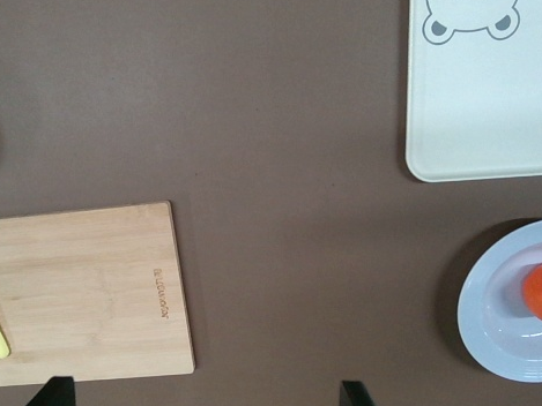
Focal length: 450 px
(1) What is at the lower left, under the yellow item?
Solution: A light wooden board
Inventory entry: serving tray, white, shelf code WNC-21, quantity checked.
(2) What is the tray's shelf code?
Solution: WNC-21
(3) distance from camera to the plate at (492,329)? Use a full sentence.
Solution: The depth at the plate at (492,329) is 58.5 centimetres.
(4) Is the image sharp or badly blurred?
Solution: The image is reasonably sharp, with no bad blur.
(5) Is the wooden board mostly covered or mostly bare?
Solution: The board is mostly bare.
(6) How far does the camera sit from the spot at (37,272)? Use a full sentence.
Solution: In this image, the depth of the spot at (37,272) is roughly 55.2 centimetres.
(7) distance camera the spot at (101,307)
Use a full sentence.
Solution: The depth of the spot at (101,307) is 56.5 centimetres.
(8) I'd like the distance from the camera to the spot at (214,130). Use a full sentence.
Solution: The distance between the lens and the spot at (214,130) is 54.0 centimetres.
